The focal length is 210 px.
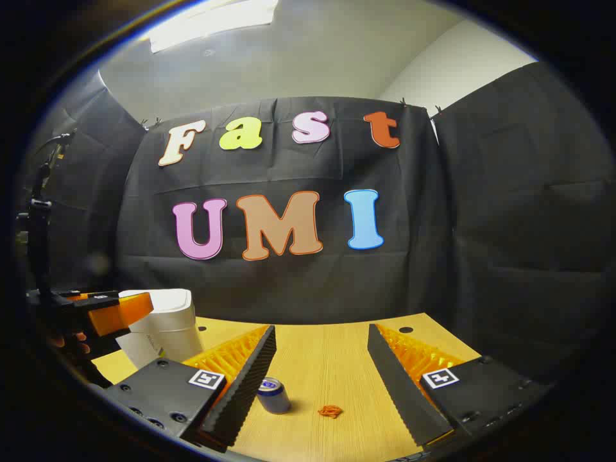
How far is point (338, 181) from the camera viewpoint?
3.101 ft

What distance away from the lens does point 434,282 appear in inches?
36.08

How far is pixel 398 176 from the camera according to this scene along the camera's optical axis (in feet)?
3.147

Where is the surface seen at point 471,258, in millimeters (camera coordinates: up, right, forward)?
(-136, 837, 842)

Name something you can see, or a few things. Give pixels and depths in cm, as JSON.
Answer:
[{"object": "black cloth wall", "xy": [490, 224], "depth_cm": 72.6}, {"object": "tabletop", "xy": [323, 353], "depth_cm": 58.6}, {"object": "pop can", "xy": [274, 394], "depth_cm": 26.5}]

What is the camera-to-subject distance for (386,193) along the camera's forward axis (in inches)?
37.48

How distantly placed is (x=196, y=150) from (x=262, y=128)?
1.173 feet

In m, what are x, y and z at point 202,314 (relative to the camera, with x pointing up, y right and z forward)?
(-0.446, -0.527, 0.869)

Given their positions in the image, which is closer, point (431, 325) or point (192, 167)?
point (431, 325)

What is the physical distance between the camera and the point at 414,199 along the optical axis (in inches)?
37.08

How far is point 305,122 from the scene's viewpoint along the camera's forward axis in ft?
3.175

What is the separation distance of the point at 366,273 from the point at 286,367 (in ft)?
1.903

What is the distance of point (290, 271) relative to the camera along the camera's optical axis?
2.987ft

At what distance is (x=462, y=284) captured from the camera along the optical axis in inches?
34.56

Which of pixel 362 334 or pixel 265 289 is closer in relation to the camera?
pixel 362 334

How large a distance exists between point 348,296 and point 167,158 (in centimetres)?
118.7

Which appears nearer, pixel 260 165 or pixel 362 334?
pixel 362 334

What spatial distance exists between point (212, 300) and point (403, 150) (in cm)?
128.3
